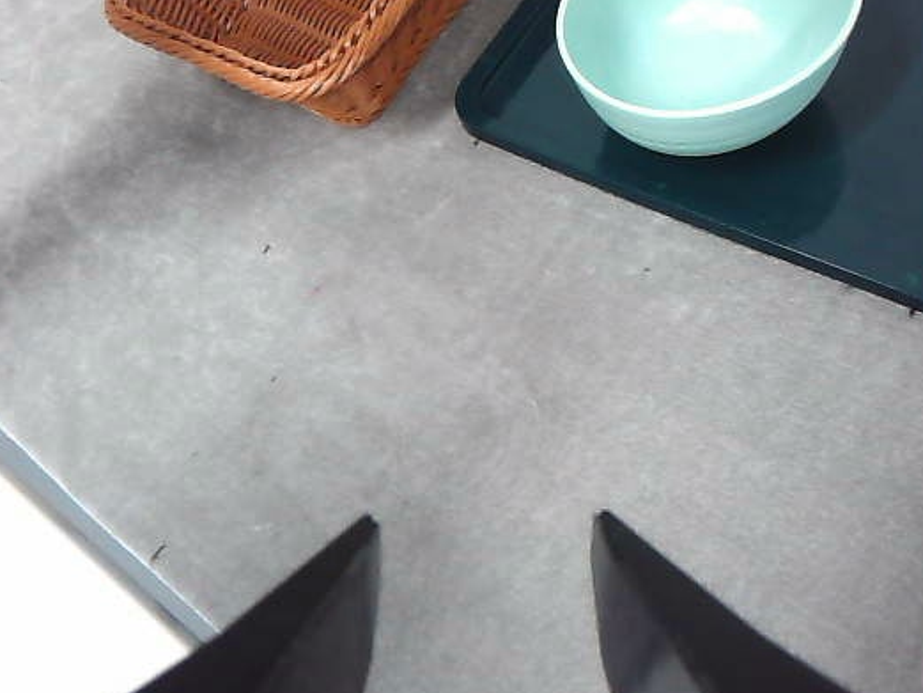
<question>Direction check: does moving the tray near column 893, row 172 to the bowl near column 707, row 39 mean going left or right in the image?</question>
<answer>left</answer>
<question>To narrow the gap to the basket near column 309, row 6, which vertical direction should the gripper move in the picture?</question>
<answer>up</answer>
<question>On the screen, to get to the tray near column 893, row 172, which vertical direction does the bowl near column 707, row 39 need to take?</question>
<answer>down</answer>
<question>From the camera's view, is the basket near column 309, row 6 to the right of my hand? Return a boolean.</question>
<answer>false</answer>
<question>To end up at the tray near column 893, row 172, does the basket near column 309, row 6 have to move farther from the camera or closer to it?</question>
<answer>closer</answer>
